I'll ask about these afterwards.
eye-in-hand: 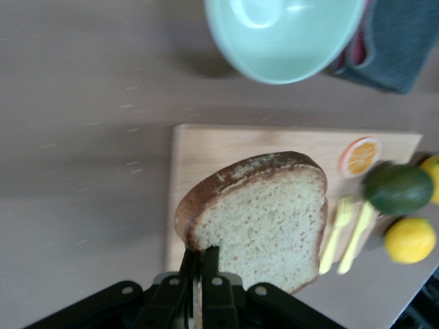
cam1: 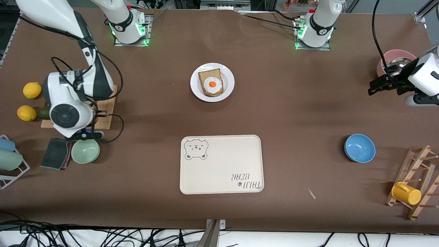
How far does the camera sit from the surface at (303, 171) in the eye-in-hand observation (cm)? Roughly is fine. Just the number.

16

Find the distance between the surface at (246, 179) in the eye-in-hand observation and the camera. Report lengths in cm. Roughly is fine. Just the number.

14

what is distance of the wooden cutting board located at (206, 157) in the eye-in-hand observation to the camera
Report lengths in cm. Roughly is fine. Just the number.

27

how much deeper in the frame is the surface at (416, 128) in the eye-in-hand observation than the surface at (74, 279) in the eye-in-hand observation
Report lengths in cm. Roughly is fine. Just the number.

5

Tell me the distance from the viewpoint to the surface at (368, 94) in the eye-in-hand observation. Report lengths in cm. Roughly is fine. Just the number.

31

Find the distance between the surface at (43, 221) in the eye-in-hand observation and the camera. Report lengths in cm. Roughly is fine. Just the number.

27

